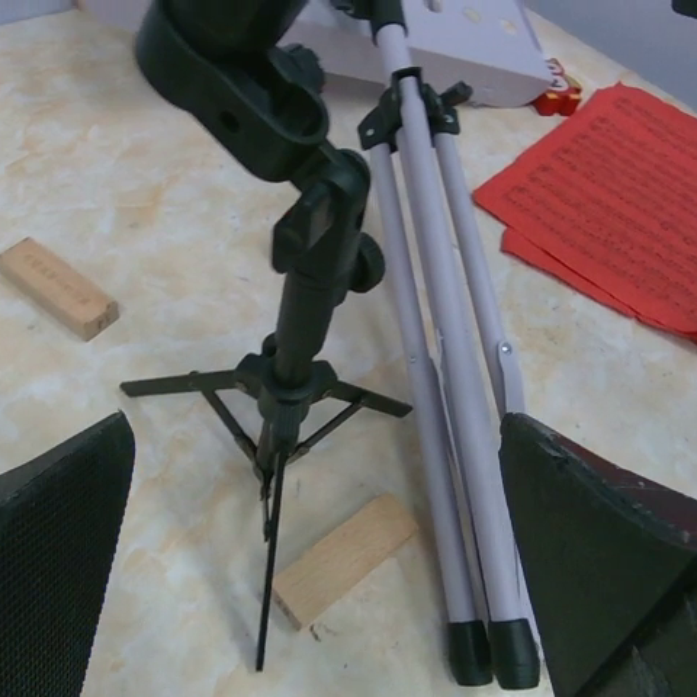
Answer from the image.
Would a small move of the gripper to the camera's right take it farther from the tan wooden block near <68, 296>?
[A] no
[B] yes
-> B
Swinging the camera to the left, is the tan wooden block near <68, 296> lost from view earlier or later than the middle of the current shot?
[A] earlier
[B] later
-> B
